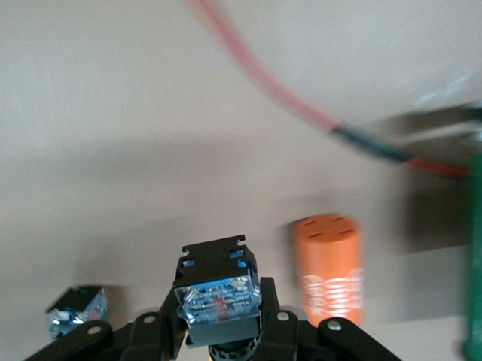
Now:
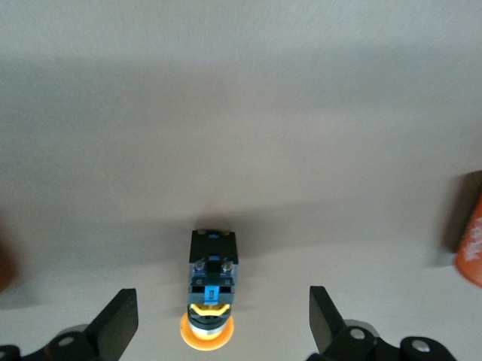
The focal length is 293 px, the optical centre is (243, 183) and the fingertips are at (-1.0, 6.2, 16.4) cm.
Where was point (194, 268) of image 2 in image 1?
[52, 318]
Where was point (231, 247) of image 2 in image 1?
[87, 299]
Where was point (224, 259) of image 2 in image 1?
[75, 310]
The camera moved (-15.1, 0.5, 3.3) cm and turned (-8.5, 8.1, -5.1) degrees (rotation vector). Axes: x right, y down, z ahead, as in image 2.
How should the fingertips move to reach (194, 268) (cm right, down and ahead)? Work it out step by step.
In image 1: (52, 318)
Lens distortion: small
With the camera's turn undone = (52, 318) rotated by (8.5, -8.1, 5.1) degrees = (-11, 260)
Shift in x = -11 - 194 = -205 px
Pixels from centre = -11 - 243 = -254 px
Depth = (focal length * move right - pixels from centre * move ahead) / shift = (293 * (-15.1) - (-254) * 3.3) / (-205) = (-4424.3 - (-838.2)) / (-205) = -3586.1 / (-205) = 17.5 cm
Right of the camera = (x - centre x) * depth / focal length = (194 - 243) * 17.5 / 293 = -2.9 cm
Down from the camera = (y - centre y) * depth / focal length = (268 - 183) * 17.5 / 293 = 5.1 cm
From the fingertips = (right, down, depth) - fingertips = (-2.9, 5.1, 17.5) - (-1.0, 6.2, 16.4) = (-1.9, -1.1, 1.1) cm
Would the fingertips close on that exact spot? maybe
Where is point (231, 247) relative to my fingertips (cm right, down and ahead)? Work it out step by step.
In image 1: (87, 299)
Lens distortion: small
With the camera's turn undone = (87, 299) rotated by (8.5, -8.1, 5.1) degrees = (29, 243)
Shift in x = 29 - 231 = -202 px
Pixels from centre = 29 - 243 = -214 px
Depth = (focal length * move right - pixels from centre * move ahead) / shift = (293 * (-15.1) - (-214) * 3.3) / (-202) = (-4424.3 - (-706.2)) / (-202) = -3718.1 / (-202) = 18.4 cm
Right of the camera = (x - centre x) * depth / focal length = (231 - 243) * 18.4 / 293 = -0.8 cm
Down from the camera = (y - centre y) * depth / focal length = (247 - 183) * 18.4 / 293 = 4.0 cm
From the fingertips = (right, down, depth) - fingertips = (-0.8, 4.0, 18.4) - (-1.0, 6.2, 16.4) = (0.2, -2.2, 2.0) cm
Would the fingertips close on that exact spot? no
